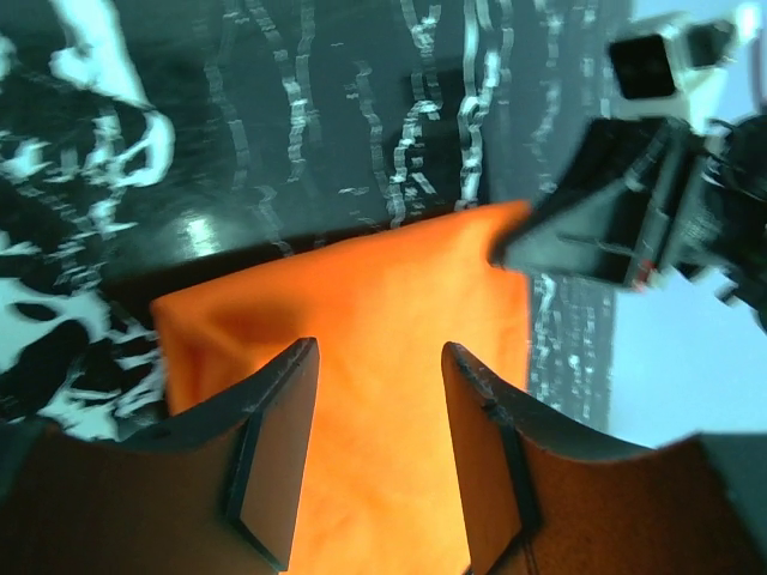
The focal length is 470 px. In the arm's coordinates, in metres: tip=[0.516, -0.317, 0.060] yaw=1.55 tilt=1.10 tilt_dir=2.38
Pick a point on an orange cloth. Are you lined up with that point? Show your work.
Orange cloth: pixel (381, 298)
Spot straight below the gripper: (322, 340)
Error right in the picture ~ 0.032 m
Error up in the picture ~ 0.012 m
Picture right, in the arm's axes = (cos(yaw), sin(yaw)) = (cos(1.55), sin(1.55)) = (0.021, 1.000)
Picture up, in the arm's axes = (-sin(yaw), cos(yaw)) = (-1.000, 0.021)
Move = error right * picture right + error up * picture up = 0.032 * (0.021, 1.000) + 0.012 * (-1.000, 0.021) = (-0.011, 0.032) m
New position = tip + move = (0.516, -0.317) + (-0.011, 0.032) = (0.505, -0.285) m
Distance to move = sqrt((-0.011)**2 + 0.032**2) = 0.034 m
Lined up (within 0.02 m)? 0.034 >= 0.02, so no
